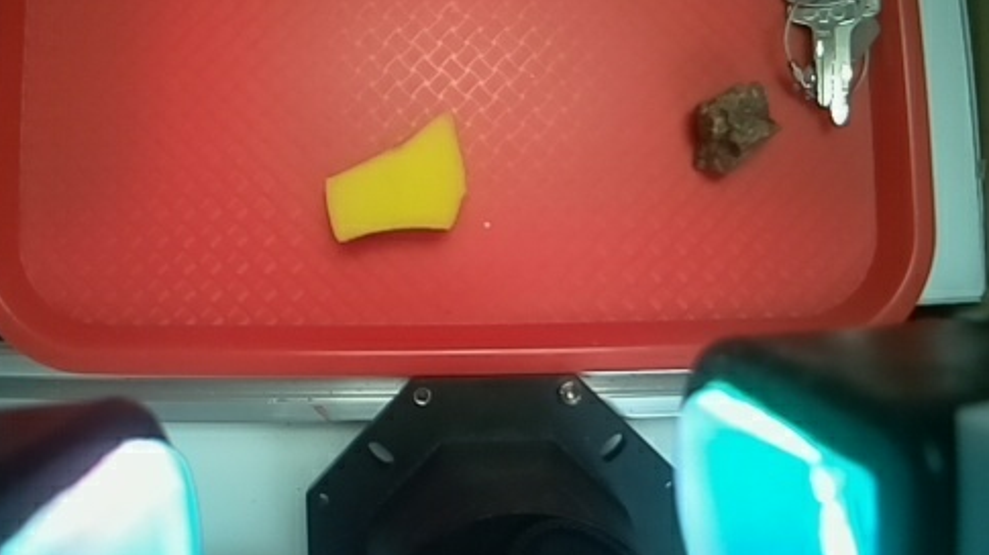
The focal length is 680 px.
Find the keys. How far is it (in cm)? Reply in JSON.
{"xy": [830, 17], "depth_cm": 28.7}
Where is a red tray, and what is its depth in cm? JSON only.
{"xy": [435, 313], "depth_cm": 28.3}
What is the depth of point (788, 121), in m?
0.292
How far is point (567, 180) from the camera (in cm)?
28.8
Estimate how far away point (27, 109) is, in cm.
28.3
